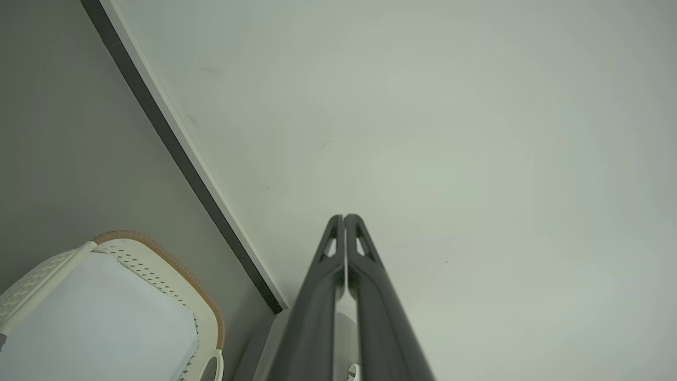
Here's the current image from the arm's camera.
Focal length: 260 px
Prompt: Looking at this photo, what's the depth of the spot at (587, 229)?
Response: 61.9 cm

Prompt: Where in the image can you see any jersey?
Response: not in frame

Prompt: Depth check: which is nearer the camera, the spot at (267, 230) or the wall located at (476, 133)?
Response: the wall located at (476, 133)

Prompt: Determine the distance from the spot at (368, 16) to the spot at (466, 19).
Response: 17.0 cm

